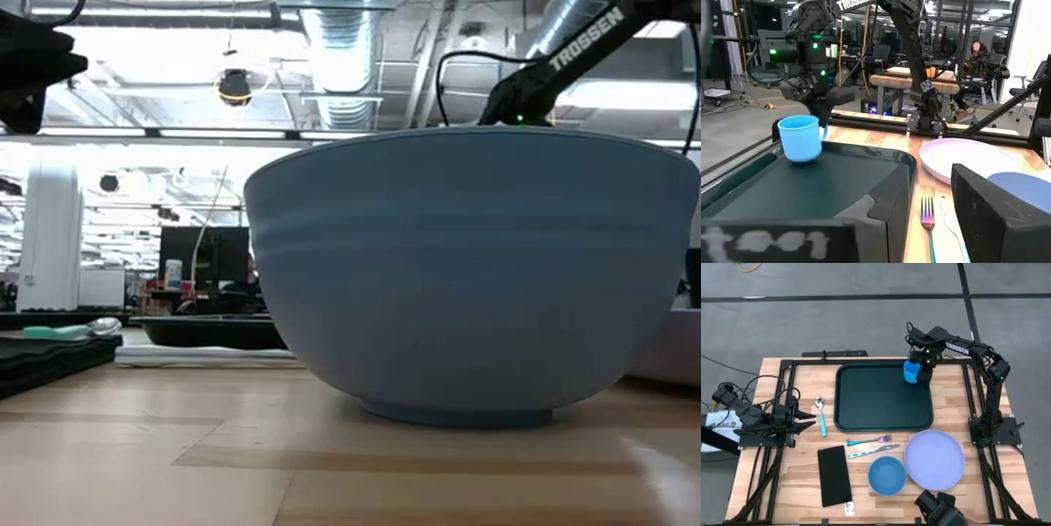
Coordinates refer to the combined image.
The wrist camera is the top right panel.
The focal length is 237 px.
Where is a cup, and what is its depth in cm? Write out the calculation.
Location: (801, 137)
Edges: (797, 115), (807, 161)
Apparent size = √((807 − 797)² + (161 − 115)²) = 47 px
Real size ≈ 11.5 cm
Depth = focal length × real size / apparent size = 237 × 11.5 / 47 = 58.0 cm
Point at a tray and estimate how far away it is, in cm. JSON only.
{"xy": [822, 182], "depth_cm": 49.3}
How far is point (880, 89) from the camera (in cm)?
205.2
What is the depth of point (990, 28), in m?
4.079
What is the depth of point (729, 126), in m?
2.721
